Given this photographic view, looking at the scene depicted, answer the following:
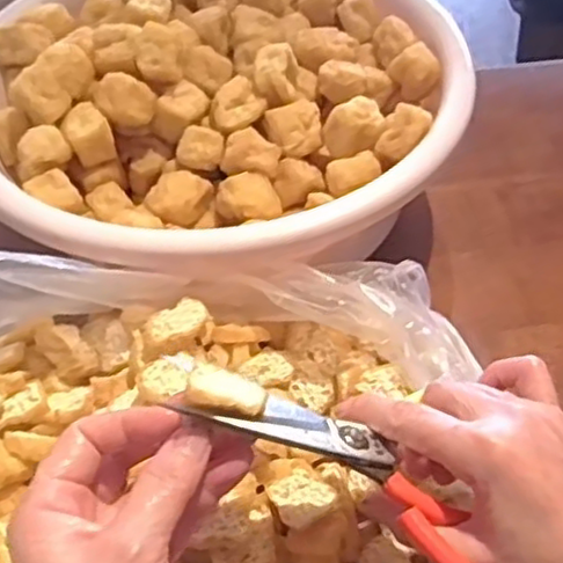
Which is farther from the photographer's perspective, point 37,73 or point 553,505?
point 37,73

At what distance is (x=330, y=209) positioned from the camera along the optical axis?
46.0cm

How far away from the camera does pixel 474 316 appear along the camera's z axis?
0.547m

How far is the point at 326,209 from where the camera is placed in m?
0.460

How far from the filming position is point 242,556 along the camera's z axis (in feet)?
1.207

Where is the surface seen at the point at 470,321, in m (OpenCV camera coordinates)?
(0.137, 0.029, 0.546)

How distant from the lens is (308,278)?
0.426m

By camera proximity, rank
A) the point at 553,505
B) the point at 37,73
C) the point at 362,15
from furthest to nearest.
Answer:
the point at 362,15 > the point at 37,73 > the point at 553,505

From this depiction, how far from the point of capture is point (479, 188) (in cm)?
62.6

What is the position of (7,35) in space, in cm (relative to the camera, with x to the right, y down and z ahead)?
(-18.8, -17.0, 56.4)

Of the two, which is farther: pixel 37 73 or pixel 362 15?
pixel 362 15

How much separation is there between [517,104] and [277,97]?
0.283 m

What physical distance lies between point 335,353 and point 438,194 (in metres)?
0.243

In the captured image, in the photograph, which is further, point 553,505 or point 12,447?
point 12,447

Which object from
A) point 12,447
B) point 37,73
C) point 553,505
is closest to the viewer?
point 553,505

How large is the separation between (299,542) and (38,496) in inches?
5.36

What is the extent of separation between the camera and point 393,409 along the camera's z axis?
1.117ft

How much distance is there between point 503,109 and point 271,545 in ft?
1.575

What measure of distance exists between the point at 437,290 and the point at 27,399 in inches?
11.81

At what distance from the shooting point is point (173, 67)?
52.6 centimetres

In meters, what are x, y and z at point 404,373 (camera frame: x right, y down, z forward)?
(0.068, 0.051, 0.418)

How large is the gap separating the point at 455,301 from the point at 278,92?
0.637 feet

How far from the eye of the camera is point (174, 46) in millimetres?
528
